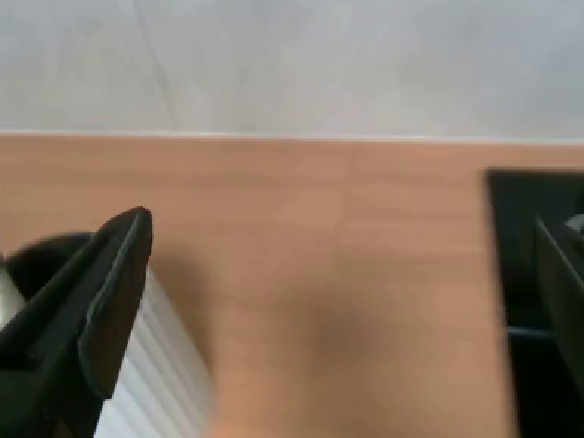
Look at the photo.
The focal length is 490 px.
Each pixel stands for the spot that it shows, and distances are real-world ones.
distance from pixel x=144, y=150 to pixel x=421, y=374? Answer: It comes to 58.7cm.
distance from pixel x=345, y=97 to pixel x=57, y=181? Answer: It comes to 50.7cm.
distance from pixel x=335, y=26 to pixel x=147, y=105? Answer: It comes to 34.5cm.
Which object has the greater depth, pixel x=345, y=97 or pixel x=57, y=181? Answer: Probably pixel x=57, y=181.
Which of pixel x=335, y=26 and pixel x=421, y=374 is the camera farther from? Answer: Pixel x=335, y=26 is the farther one.
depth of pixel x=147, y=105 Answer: 81.9cm from the camera.
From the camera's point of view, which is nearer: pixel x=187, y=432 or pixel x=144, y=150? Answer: Pixel x=187, y=432 sits closer.
